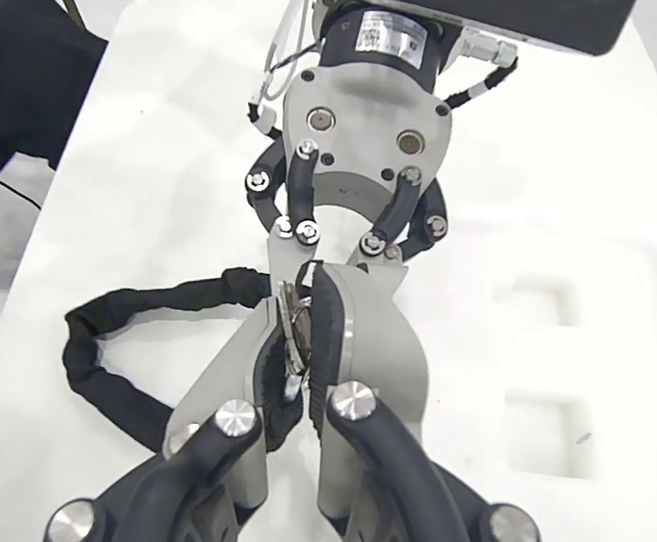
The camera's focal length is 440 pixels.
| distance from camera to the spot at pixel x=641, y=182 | 0.386 m |
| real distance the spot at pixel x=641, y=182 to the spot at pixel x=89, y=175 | 0.504 m |
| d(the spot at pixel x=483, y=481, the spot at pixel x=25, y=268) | 0.388 m |
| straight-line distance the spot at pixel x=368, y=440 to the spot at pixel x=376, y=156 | 0.136 m |
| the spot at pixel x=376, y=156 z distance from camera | 0.188 m |
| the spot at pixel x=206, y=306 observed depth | 0.335 m |
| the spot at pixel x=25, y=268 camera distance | 0.355 m |
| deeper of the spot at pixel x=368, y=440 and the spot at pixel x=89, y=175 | the spot at pixel x=89, y=175 |
